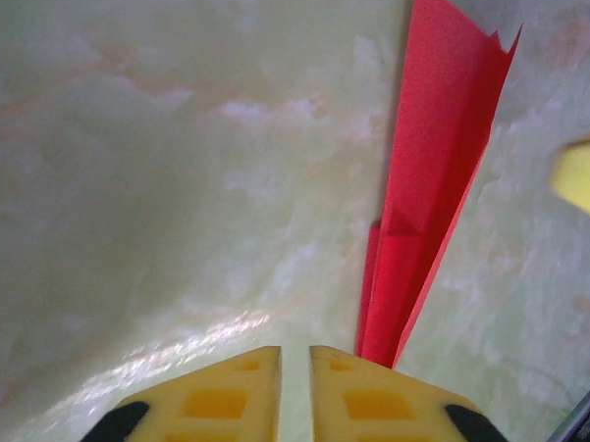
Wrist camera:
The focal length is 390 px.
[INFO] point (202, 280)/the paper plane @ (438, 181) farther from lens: paper plane @ (438, 181)
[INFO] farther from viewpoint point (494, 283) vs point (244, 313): point (494, 283)
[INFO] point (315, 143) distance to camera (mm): 137
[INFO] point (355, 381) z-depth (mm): 72
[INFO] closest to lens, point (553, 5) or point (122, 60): point (122, 60)
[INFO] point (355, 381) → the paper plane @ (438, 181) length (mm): 131
